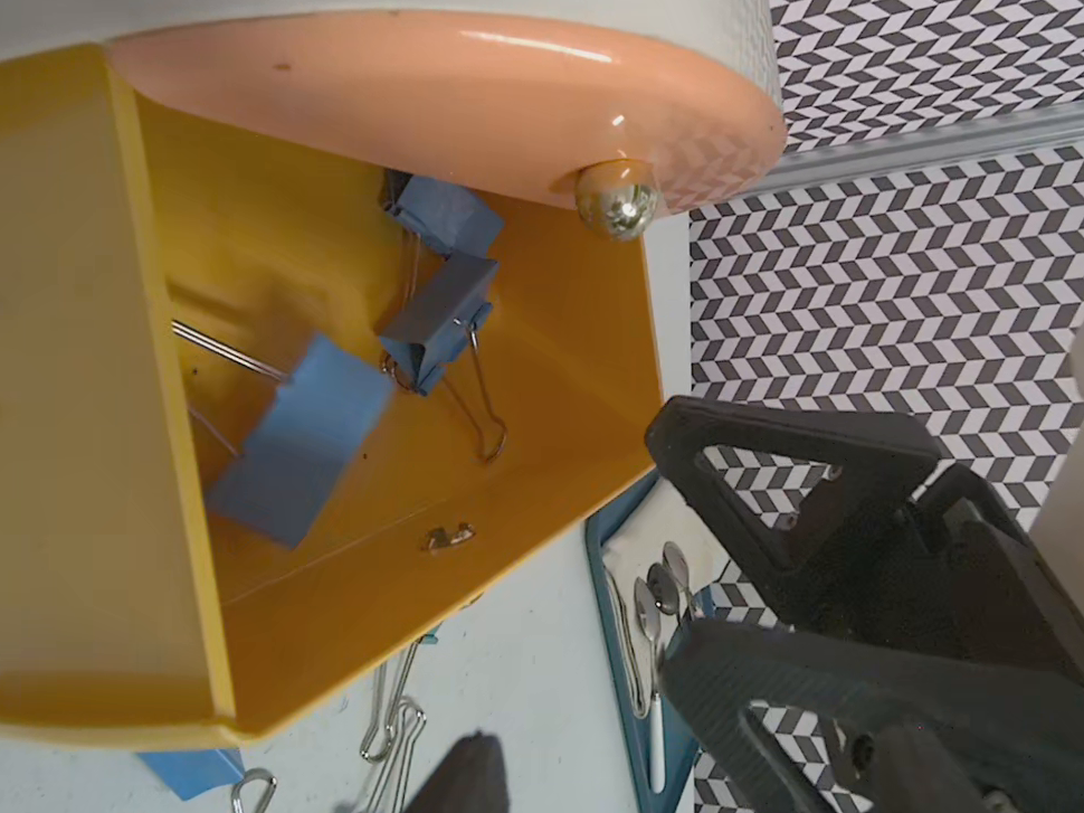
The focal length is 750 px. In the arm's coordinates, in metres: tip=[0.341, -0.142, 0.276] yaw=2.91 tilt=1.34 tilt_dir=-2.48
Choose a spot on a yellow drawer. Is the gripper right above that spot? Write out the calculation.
Yellow drawer: at (54, 417)
Going straight down, the gripper lands at: (7, 722)
Error right in the image ≈ -0.015 m, ignoring height (the point only appears right of the landing spot because of the viewpoint)
Error up in the image ≈ 0.048 m
Image right, in the arm's axes = (cos(yaw), sin(yaw)) = (cos(2.91), sin(2.91)) = (-0.973, 0.230)
Image up, in the arm's axes = (-sin(yaw), cos(yaw)) = (-0.230, -0.973)
Move = error right × image right + error up × image up = -0.015 × (-0.973, 0.230) + 0.048 × (-0.230, -0.973) = (0.004, -0.050) m
New position = tip + move = (0.341, -0.142) + (0.004, -0.050) = (0.345, -0.192) m
Distance to move = √(0.004² + (-0.050)²) = 0.050 m
Lined up (within 0.02 m)? 0.050 ≥ 0.02, so no
